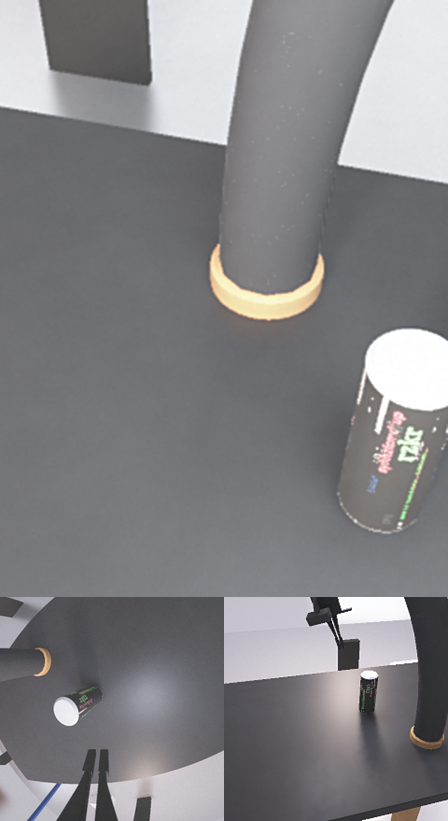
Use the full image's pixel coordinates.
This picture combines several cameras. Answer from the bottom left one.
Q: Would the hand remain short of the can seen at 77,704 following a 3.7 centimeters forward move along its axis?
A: yes
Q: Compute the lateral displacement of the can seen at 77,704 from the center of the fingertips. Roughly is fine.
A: 0.04 meters left
